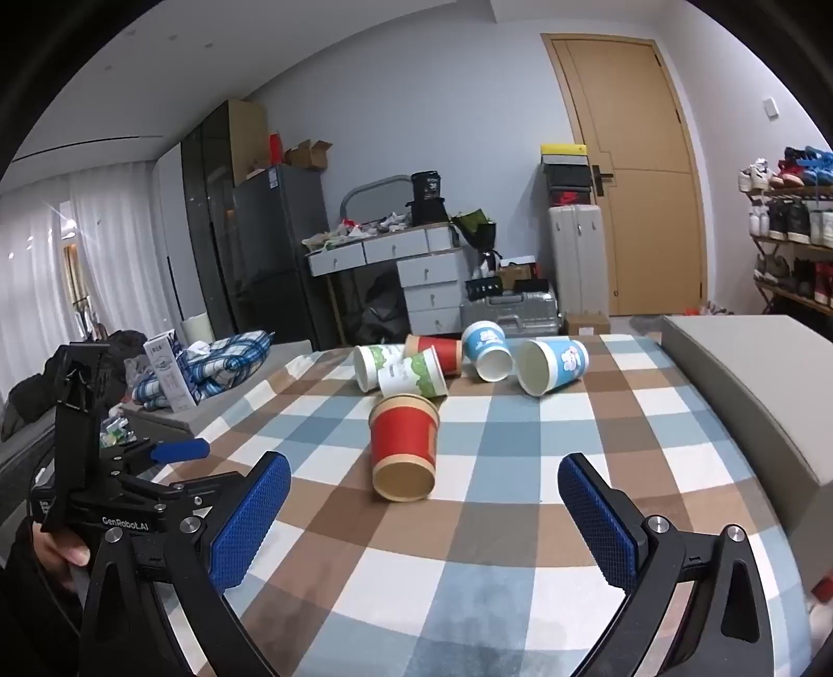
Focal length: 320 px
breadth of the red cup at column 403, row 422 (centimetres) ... 6
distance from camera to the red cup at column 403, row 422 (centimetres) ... 28
